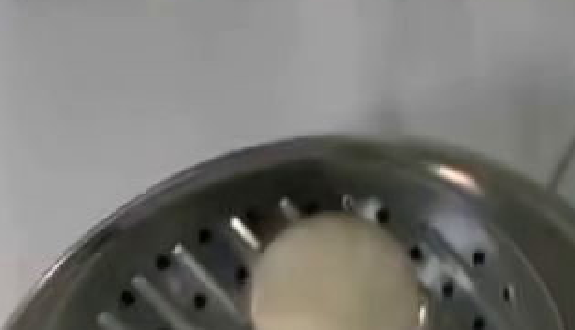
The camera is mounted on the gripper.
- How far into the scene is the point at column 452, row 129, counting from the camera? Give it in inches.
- 17.9 in.
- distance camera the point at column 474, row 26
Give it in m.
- 0.460 m.
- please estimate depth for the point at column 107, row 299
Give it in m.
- 0.271 m.
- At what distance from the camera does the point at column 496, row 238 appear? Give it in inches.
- 11.6 in.
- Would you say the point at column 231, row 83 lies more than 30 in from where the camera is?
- No.
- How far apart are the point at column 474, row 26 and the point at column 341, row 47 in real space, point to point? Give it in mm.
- 103 mm.
